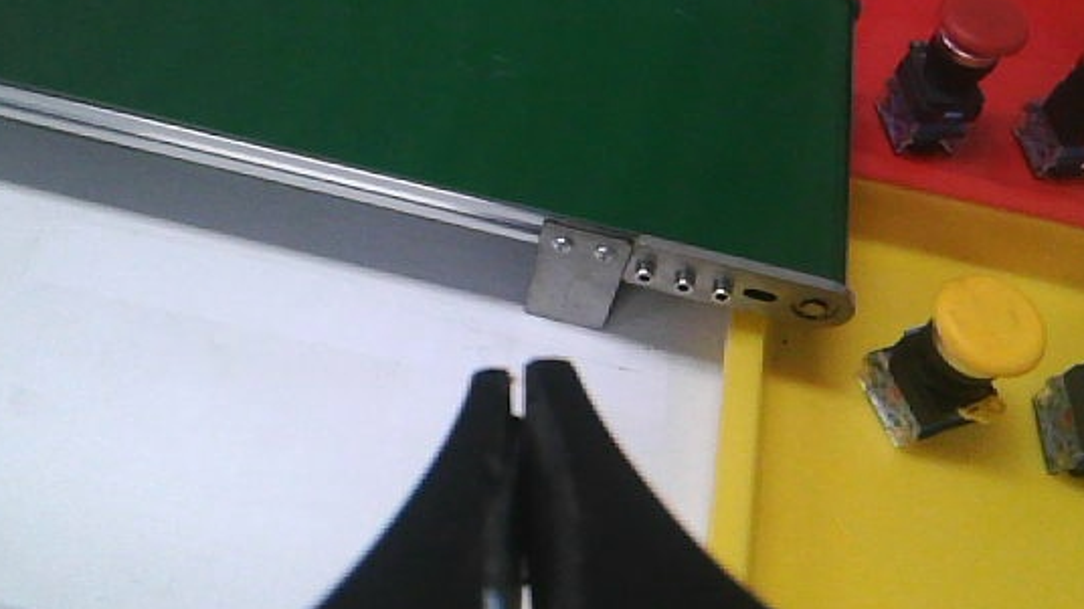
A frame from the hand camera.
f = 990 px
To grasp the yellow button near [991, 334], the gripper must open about 3.6 cm.
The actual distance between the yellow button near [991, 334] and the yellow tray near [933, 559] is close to 9.1 cm.
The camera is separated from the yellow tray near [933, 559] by 36.4 cm.
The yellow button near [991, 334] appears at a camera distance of 33.5 cm.
